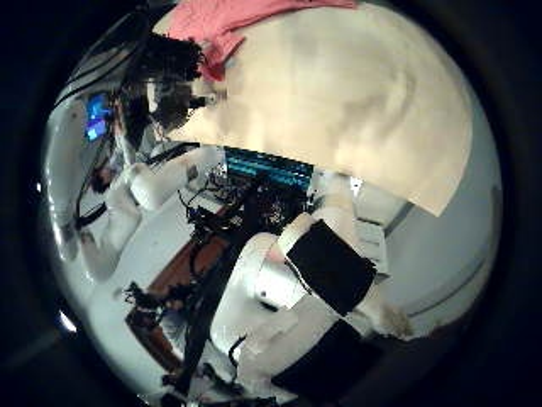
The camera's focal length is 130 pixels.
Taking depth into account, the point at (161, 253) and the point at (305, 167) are 1.84 metres apart.
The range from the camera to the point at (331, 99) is 0.19 metres.
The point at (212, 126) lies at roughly 0.35 metres from the camera.
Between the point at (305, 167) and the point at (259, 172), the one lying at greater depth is the point at (259, 172).
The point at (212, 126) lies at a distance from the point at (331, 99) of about 0.34 metres.
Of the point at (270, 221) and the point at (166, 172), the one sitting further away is the point at (270, 221).
